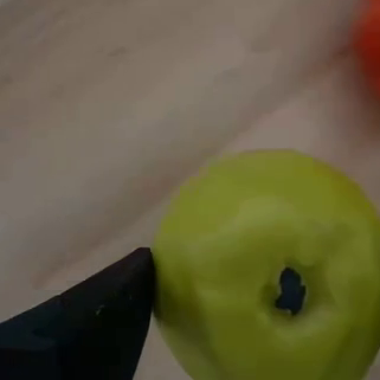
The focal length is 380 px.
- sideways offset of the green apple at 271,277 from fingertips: Left by 3 millimeters.
